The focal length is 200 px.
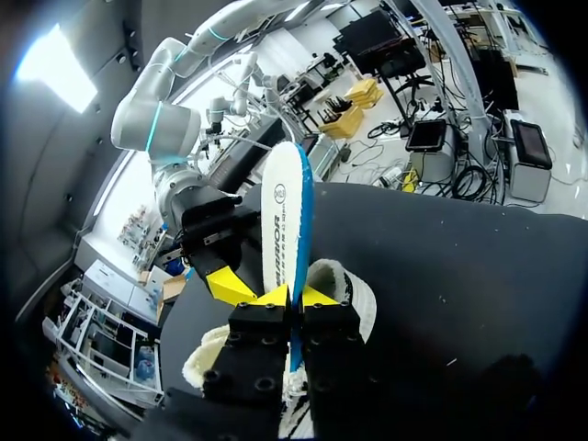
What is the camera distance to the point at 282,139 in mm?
1297

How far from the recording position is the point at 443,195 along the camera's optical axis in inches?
29.77

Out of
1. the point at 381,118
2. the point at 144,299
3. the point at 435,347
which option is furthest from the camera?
the point at 144,299

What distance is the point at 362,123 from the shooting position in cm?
199.9

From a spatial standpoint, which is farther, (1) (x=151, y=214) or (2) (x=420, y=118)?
(1) (x=151, y=214)

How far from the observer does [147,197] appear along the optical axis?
3447mm

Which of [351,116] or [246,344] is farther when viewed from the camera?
[351,116]

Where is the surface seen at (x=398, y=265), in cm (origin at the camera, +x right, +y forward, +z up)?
(9.7, 16.2, -4.7)

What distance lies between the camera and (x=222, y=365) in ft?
0.17

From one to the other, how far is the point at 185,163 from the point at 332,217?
0.25 meters

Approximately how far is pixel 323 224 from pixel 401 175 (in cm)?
117.2

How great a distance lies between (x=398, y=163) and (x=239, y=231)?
1.43 m

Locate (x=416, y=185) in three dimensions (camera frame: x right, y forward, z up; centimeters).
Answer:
(70.1, 96.2, 17.9)

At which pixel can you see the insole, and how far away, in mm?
[283,221], 111 mm

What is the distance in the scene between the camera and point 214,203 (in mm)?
197

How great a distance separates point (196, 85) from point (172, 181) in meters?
4.88

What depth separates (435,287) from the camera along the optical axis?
0.12 metres

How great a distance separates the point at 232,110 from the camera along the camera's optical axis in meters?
1.16
